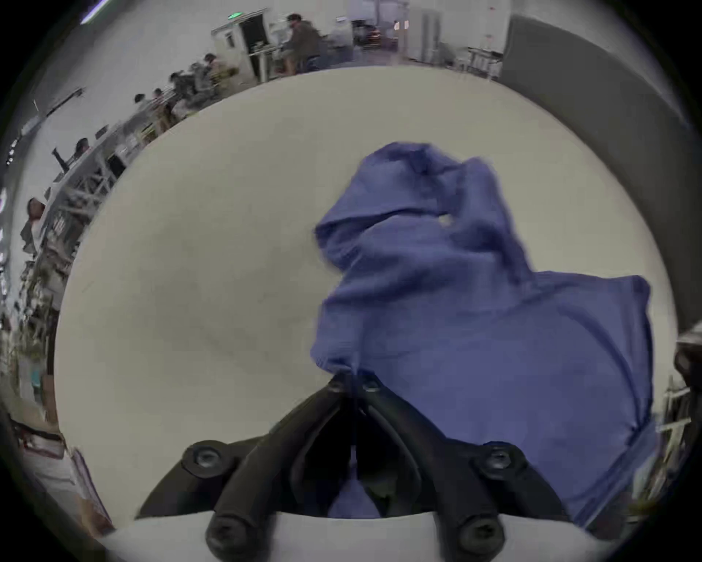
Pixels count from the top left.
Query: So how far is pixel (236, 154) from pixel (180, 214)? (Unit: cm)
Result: 13cm
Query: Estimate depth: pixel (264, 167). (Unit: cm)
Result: Estimated at 23cm.
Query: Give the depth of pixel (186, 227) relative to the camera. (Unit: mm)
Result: I'd estimate 202mm.
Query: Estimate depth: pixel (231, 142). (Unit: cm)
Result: Depth: 29cm.
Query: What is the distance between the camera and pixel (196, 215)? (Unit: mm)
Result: Its depth is about 208mm.
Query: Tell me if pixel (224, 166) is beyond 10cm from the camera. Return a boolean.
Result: True
